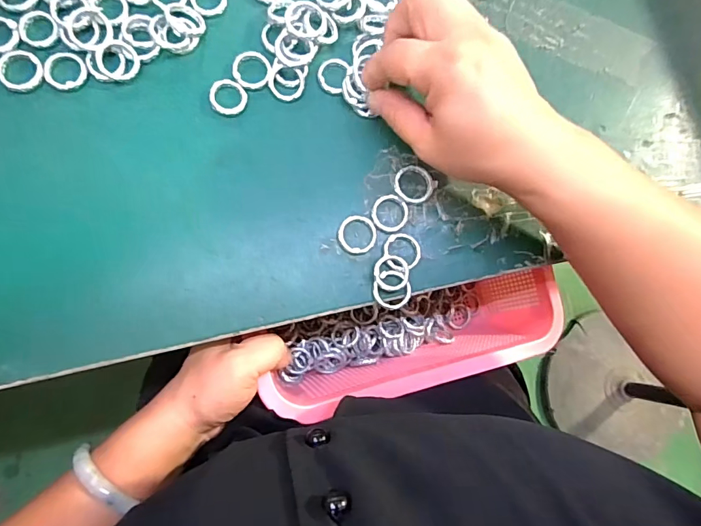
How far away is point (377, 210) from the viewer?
0.930 feet

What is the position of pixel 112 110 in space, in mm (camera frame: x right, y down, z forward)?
(-147, -94, 261)

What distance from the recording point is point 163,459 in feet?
0.826

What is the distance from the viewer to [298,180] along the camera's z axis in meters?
0.276

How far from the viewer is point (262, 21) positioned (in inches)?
11.27

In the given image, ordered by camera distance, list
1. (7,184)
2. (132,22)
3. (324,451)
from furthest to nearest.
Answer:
(132,22), (7,184), (324,451)

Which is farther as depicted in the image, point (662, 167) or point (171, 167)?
point (662, 167)

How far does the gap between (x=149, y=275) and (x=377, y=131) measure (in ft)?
0.565

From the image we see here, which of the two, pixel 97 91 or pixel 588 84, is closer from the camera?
pixel 97 91

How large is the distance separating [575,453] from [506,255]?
13.5 centimetres

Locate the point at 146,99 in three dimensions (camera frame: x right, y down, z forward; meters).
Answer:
(-0.128, -0.101, 0.266)

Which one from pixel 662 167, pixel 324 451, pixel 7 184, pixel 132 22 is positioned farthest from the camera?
pixel 662 167

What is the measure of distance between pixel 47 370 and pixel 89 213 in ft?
0.307

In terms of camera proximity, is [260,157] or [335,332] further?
[335,332]

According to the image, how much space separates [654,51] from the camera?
0.340 metres

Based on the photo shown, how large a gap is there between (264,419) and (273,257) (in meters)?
0.106

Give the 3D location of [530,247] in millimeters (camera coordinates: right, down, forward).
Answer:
(122, -10, 296)

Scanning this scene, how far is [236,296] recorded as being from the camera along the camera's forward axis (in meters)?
0.259

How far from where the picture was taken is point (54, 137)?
252 millimetres

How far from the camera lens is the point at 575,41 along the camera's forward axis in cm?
32.7

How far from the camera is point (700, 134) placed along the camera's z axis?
1.102ft

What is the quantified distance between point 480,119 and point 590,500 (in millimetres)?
173

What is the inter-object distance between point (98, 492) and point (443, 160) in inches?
10.71
